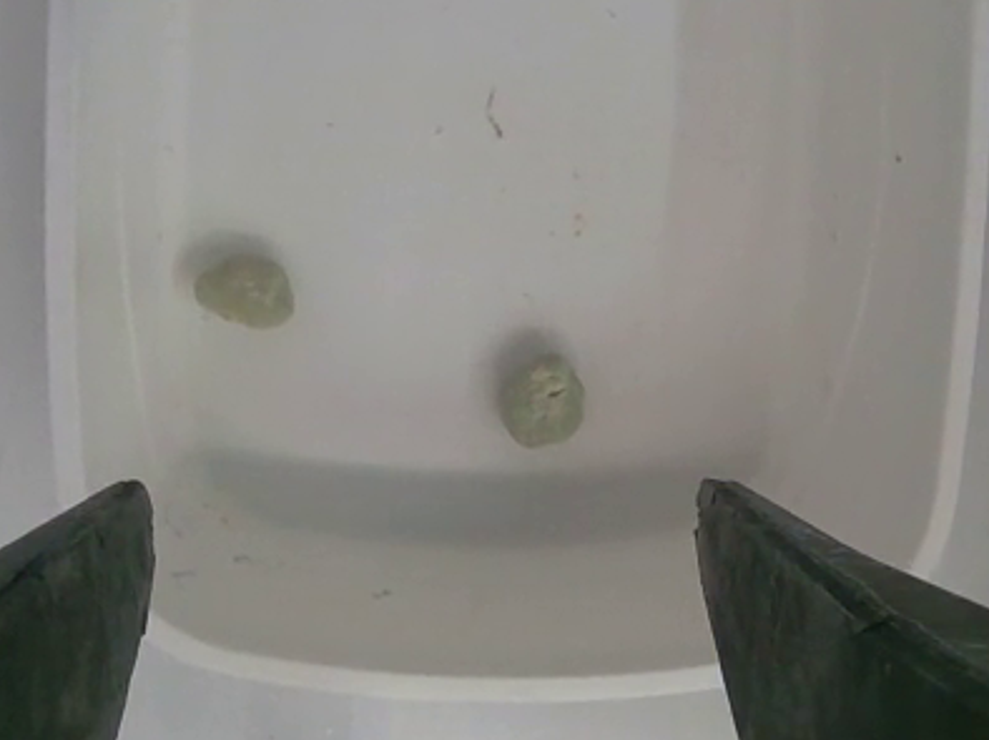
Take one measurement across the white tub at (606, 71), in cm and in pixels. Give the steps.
Physical span ≈ 27.7 cm
Opposite edges: (51, 239), (980, 239)
Span in pixels = 980 - 51 = 929 px
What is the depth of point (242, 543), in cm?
34.8
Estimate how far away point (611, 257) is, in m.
0.366
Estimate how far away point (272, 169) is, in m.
0.350
